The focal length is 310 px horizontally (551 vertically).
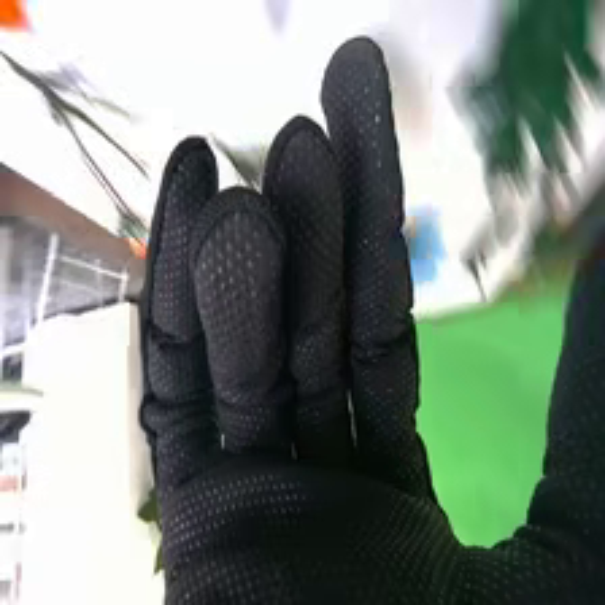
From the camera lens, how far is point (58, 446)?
256.6 cm

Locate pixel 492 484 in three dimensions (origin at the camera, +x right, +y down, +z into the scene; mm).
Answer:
(684, 378, 1105)

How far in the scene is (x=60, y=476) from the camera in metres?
2.542

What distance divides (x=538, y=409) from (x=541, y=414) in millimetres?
13

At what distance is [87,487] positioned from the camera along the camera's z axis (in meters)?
2.519

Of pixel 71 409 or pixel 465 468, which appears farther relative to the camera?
pixel 71 409

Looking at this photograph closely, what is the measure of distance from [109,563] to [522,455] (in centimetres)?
287.1

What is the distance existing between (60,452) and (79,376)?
0.379m

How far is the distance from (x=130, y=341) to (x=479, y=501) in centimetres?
268.0

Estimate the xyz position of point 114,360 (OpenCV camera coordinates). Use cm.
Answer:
(-165.1, 29.2, 262.4)

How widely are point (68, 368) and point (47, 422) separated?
0.310 m

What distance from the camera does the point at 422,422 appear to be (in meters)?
1.174

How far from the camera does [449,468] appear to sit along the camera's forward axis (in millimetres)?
1138

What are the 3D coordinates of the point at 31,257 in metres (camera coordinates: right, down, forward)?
(-1.656, -0.145, 1.824)

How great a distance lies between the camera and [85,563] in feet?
8.059

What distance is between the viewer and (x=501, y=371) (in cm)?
113.9

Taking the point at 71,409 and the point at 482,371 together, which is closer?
the point at 482,371

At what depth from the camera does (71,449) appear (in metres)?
2.558

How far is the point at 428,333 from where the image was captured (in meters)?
1.202

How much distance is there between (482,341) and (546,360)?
0.224 metres

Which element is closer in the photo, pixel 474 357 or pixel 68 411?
pixel 474 357
